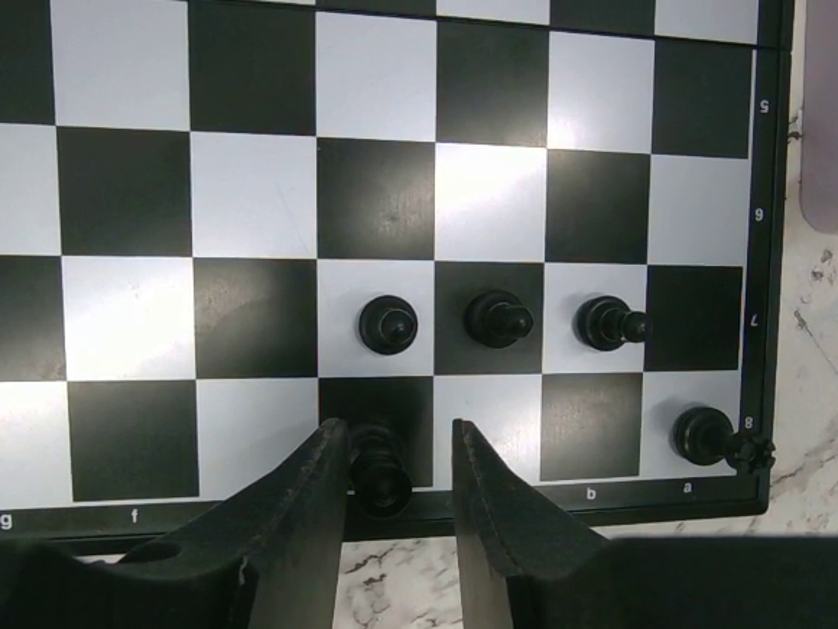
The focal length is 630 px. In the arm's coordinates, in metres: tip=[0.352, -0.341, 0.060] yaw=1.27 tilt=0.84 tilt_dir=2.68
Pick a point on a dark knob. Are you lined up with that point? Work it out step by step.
Dark knob: pixel (386, 317)
Spot straight below the gripper: (386, 419)
Offset right in the picture ≈ -0.001 m
Offset up in the picture ≈ 0.028 m
Picture right, in the arm's axes = (cos(yaw), sin(yaw)) = (cos(1.27), sin(1.27)) = (0.296, 0.955)
Picture up, in the arm's axes = (-sin(yaw), cos(yaw)) = (-0.955, 0.296)
Move = offset right × picture right + offset up × picture up = -0.001 × (0.296, 0.955) + 0.028 × (-0.955, 0.296) = (-0.027, 0.007) m
Target = tip + move = (0.352, -0.341) + (-0.027, 0.007) = (0.325, -0.334) m
Distance to move = √((-0.027)² + 0.007²) = 0.028 m
Lined up (within 0.02 m)? 0.028 ≥ 0.02, so no
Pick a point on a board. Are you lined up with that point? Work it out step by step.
Board: pixel (132, 181)
Spot straight below the gripper: (386, 419)
Offset right in the picture ≈ -0.064 m
Offset up in the picture ≈ 0.062 m
Picture right, in the arm's axes = (cos(yaw), sin(yaw)) = (cos(1.27), sin(1.27)) = (0.296, 0.955)
Picture up, in the arm's axes = (-sin(yaw), cos(yaw)) = (-0.955, 0.296)
Move = offset right × picture right + offset up × picture up = -0.064 × (0.296, 0.955) + 0.062 × (-0.955, 0.296) = (-0.078, -0.043) m
Target = tip + move = (0.352, -0.341) + (-0.078, -0.043) = (0.274, -0.384) m
Distance to move = √((-0.078)² + (-0.043)²) = 0.089 m
Lined up (within 0.02 m)? 0.089 ≥ 0.02, so no
